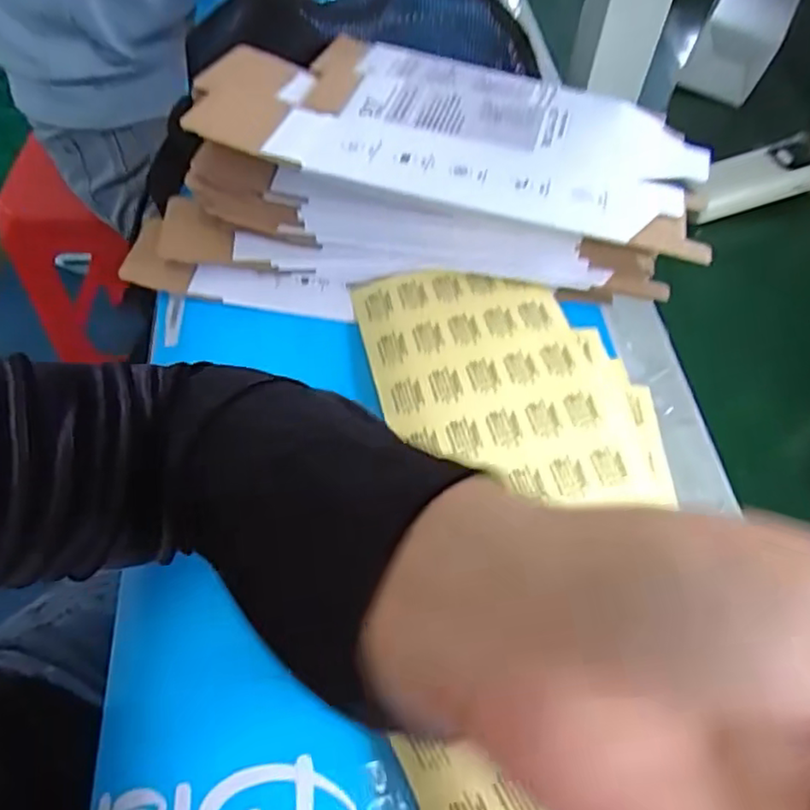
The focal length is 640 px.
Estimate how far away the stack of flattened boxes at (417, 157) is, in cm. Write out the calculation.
Edge pixels: (126, 253), (711, 253)
Physical size ~ 37.5 cm
Size in pixels = 711 - 126 = 585 px
Depth = focal length * physical size / size in pixels = 640 * 37.5 / 585 = 41.0 cm
